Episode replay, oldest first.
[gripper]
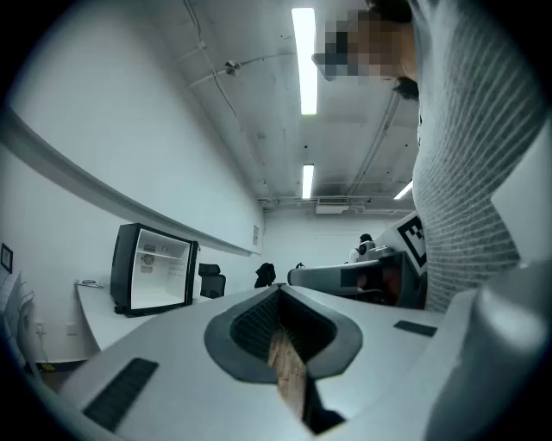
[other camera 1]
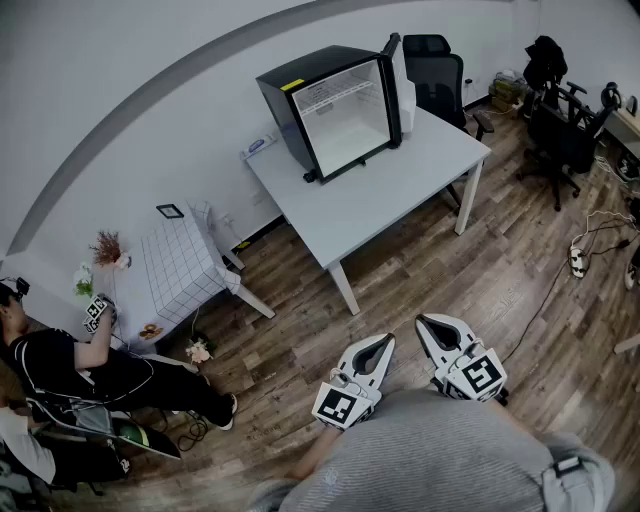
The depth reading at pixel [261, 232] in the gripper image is 4.47m.
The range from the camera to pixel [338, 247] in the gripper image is 3.96m.
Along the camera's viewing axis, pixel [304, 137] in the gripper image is 2.25m out.
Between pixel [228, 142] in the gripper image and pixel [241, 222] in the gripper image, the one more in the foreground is pixel [228, 142] in the gripper image.
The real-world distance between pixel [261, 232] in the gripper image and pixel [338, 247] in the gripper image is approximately 2.62m.
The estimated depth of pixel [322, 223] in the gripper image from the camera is 4.31m.
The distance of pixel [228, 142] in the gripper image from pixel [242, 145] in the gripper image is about 0.29m.
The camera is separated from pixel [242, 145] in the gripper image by 2.27m.
